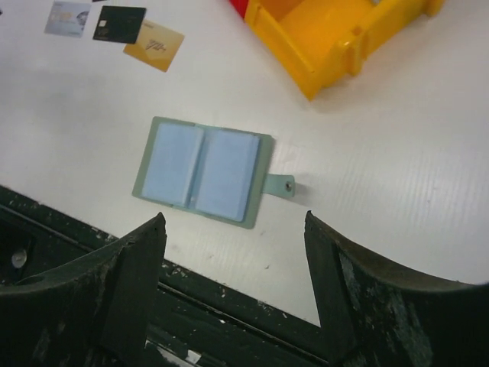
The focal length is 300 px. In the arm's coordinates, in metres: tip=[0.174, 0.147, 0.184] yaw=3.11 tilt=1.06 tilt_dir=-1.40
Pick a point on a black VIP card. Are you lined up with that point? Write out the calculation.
Black VIP card: at (119, 23)
Going straight down, the gripper lands at: (298, 227)
Offset right in the image ≈ -0.244 m
Offset up in the image ≈ 0.292 m
Image right, in the arm's axes = (cos(yaw), sin(yaw)) = (cos(3.11), sin(3.11)) = (-1.000, 0.032)
Image up, in the arm's axes = (-sin(yaw), cos(yaw)) = (-0.032, -1.000)
Move = offset right × image right + offset up × image up = -0.244 × (-1.000, 0.032) + 0.292 × (-0.032, -1.000) = (0.235, -0.300) m
Goal = tip + move = (0.174, 0.147) + (0.235, -0.300) = (0.409, -0.153) m
Distance to move = √(0.235² + (-0.300)²) = 0.381 m
Lined up (within 0.02 m)? 0.381 ≥ 0.02, so no
